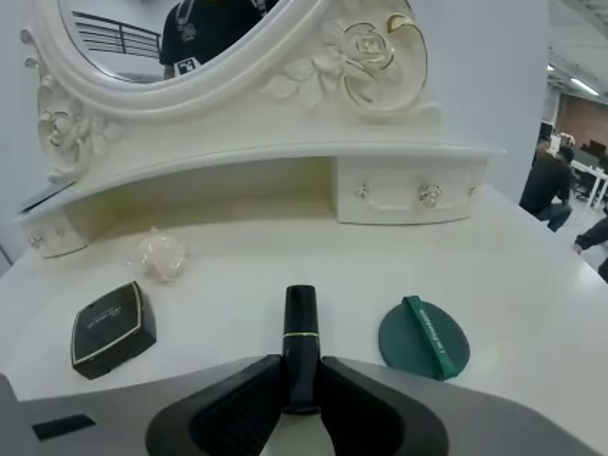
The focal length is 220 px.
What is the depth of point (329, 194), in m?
0.294
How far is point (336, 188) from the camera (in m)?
0.219
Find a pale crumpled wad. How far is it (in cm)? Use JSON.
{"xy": [157, 257], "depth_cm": 16.6}
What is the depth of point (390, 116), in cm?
25.6
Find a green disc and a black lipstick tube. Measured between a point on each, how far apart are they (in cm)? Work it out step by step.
Green disc: pixel (425, 337), depth ≈ 11.1 cm
Black lipstick tube: pixel (300, 317), depth ≈ 12.5 cm
Difference in the image plane ≈ 7.2 cm
Depth difference = 12.5 - 11.1 = 1.4 cm
Total distance = √(difference in the image plane² + depth difference²) = √(7.2² + 1.4²) = 7.3 cm
